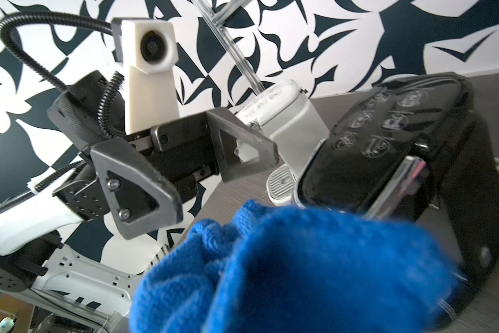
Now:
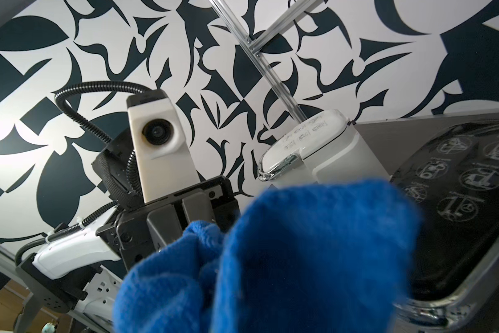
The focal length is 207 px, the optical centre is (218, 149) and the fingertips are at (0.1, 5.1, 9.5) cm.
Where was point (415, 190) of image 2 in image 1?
[347, 138]
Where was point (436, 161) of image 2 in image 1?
[364, 113]
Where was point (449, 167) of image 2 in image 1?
[373, 117]
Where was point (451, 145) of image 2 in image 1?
[376, 99]
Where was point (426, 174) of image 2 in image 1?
[355, 124]
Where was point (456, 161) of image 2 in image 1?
[378, 112]
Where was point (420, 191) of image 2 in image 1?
[350, 138]
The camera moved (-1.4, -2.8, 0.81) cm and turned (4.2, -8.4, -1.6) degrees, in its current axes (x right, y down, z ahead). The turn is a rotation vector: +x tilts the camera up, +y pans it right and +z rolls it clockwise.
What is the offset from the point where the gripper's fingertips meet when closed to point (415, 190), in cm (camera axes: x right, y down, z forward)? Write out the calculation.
In image 1: (347, 138)
Lens distortion: small, but non-square pixels can throw off triangulation
Depth ≈ 19.6 cm
Right of the camera ≈ 18.8 cm
Down from the camera ≈ 3.6 cm
From the fingertips = (right, down, depth) − fingertips = (18.8, 3.6, 19.6) − (0.1, 5.1, 9.5) = (18.7, -1.5, 10.1) cm
Between the fingers? no
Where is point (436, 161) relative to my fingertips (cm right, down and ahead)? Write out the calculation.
In image 1: (364, 113)
Lens distortion: small, but non-square pixels can throw off triangulation
Depth ≈ 20.2 cm
Right of the camera = (x − centre x) × depth ÷ focal length = (436 − 218) × 20.2 ÷ 207 = 21.3 cm
Down from the camera = (y − centre y) × depth ÷ focal length = (161 − 149) × 20.2 ÷ 207 = 1.2 cm
From the fingertips = (right, down, depth) − fingertips = (21.3, 1.2, 20.2) − (0.1, 5.1, 9.5) = (21.2, -3.9, 10.7) cm
Between the fingers? no
